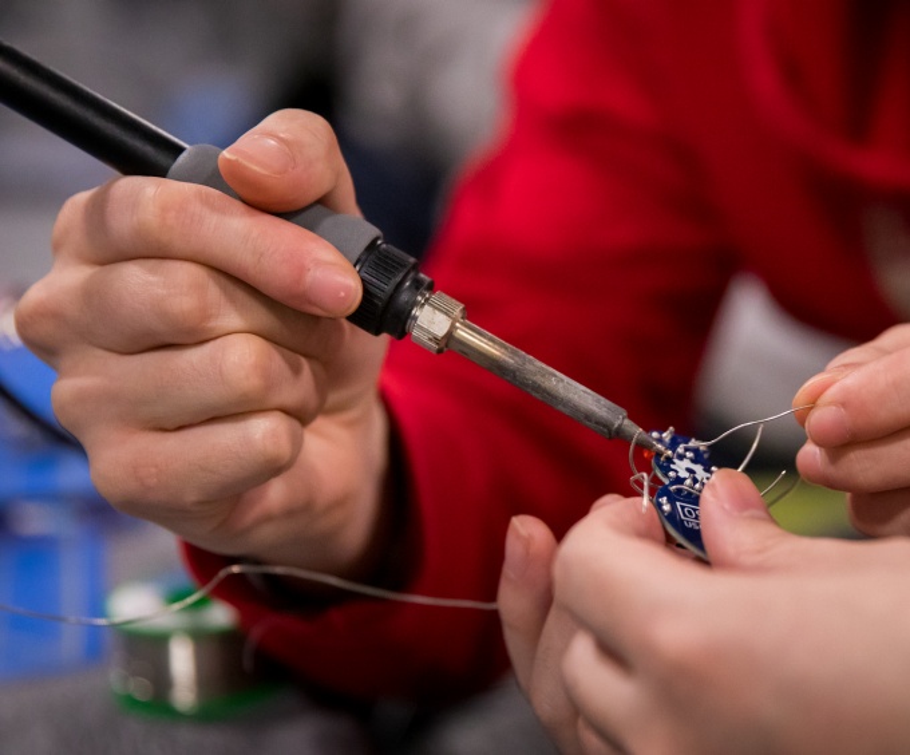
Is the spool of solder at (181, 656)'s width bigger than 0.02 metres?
yes

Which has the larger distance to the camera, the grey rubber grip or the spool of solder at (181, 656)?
That would be the spool of solder.

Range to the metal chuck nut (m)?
I'd say 0.288 metres.

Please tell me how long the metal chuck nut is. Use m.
I'd put the metal chuck nut at 0.011 metres.

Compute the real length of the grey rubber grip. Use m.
around 0.043 metres

